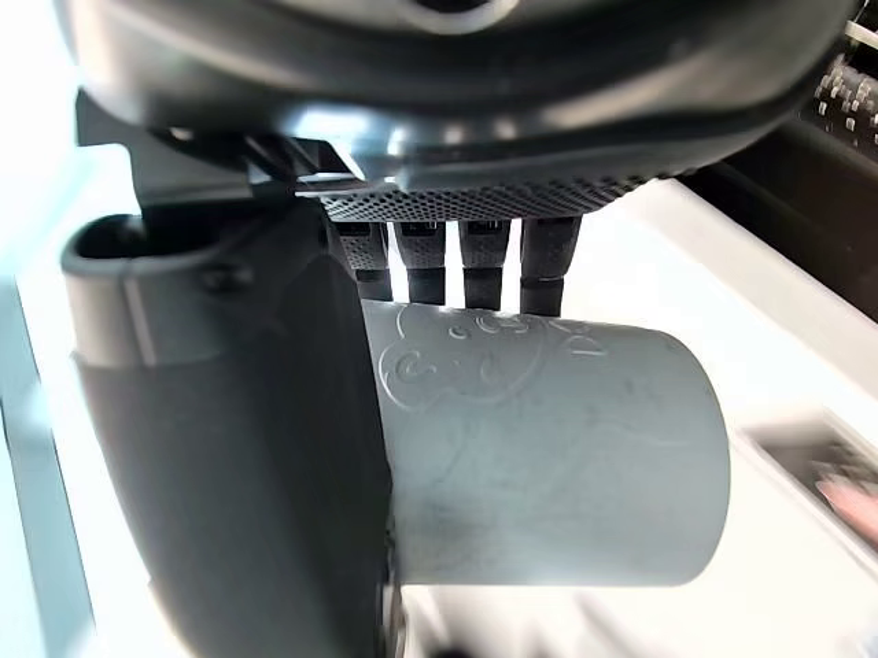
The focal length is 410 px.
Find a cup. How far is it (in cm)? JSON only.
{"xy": [549, 454], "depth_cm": 9.1}
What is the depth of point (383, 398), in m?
0.090
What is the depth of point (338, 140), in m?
0.050
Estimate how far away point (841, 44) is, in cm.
4.7
